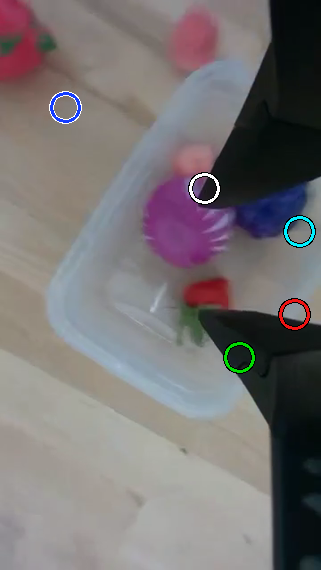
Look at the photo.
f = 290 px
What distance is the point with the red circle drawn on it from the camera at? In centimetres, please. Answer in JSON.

{"result_cm": 21.2}

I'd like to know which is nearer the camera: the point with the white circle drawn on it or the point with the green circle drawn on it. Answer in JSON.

{"result": "point with the green circle drawn on it"}

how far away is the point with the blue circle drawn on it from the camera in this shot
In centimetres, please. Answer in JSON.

{"result_cm": 20.1}

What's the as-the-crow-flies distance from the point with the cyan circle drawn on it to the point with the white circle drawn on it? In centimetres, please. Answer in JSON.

{"result_cm": 14.0}

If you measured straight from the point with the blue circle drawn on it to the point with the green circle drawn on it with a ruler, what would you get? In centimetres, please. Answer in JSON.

{"result_cm": 21.2}

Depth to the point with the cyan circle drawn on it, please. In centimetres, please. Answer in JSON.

{"result_cm": 20.9}

